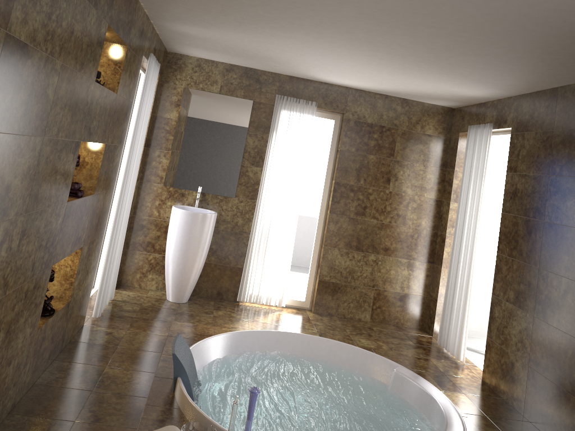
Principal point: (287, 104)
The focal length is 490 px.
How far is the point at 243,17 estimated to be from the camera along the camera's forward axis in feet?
11.6

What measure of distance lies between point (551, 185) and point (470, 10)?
74.5 inches

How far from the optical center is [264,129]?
17.6ft

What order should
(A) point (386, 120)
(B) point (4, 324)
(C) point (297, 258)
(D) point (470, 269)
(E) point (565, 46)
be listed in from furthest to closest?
(C) point (297, 258), (A) point (386, 120), (D) point (470, 269), (E) point (565, 46), (B) point (4, 324)

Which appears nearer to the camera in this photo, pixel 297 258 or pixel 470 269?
pixel 470 269

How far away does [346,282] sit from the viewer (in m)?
5.29

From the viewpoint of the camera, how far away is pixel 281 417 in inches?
109

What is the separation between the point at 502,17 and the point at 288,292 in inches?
178

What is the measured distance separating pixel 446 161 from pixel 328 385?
3020mm

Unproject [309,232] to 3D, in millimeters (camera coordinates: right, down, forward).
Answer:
(350, 2073, 7848)

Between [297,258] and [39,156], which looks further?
[297,258]

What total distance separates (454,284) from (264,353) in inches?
84.3

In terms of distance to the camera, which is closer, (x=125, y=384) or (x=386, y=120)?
(x=125, y=384)

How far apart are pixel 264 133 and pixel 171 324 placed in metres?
2.19

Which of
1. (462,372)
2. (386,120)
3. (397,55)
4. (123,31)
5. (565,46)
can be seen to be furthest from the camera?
(386,120)

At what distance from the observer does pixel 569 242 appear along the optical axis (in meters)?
3.45

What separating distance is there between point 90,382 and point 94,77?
1.85 meters

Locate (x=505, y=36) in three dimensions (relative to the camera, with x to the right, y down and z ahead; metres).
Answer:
(1.32, -0.41, 2.95)

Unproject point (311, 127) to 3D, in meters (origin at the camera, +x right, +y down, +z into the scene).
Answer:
(0.27, 0.26, 5.41)

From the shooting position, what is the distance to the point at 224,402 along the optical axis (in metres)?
2.82

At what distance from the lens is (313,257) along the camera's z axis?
17.6ft

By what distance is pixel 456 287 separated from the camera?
187 inches

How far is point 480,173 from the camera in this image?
15.6ft
